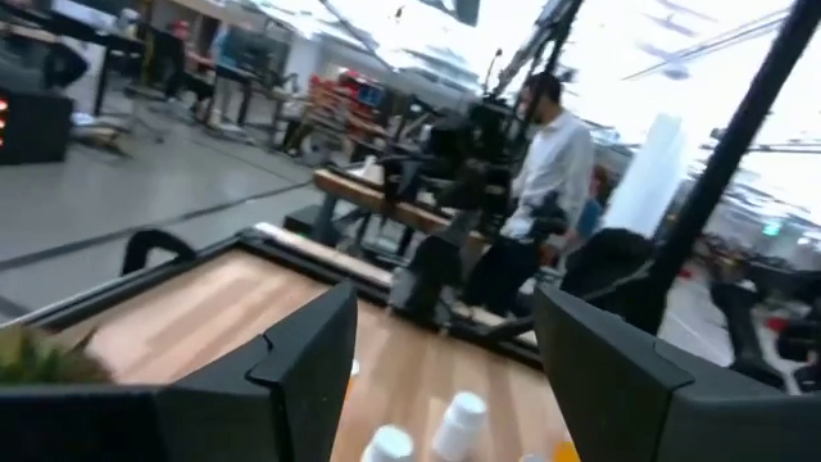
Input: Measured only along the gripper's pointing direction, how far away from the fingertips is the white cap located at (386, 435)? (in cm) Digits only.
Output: 19.3
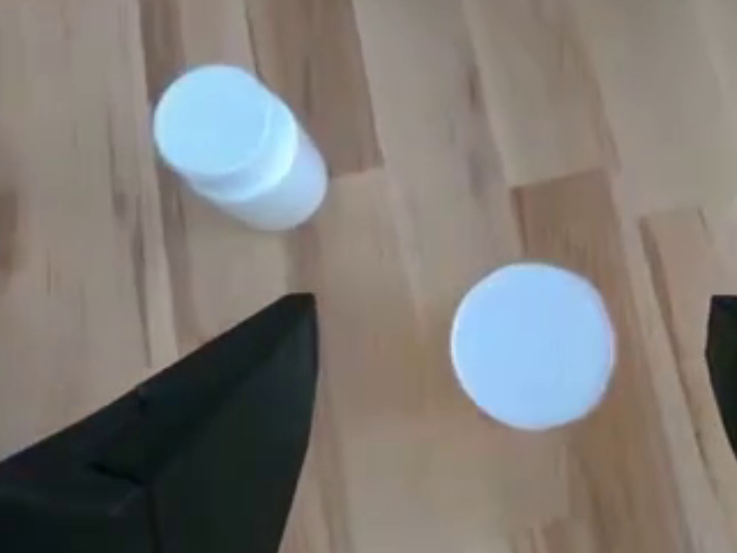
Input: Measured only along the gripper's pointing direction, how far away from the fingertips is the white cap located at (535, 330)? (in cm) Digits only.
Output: 8.0
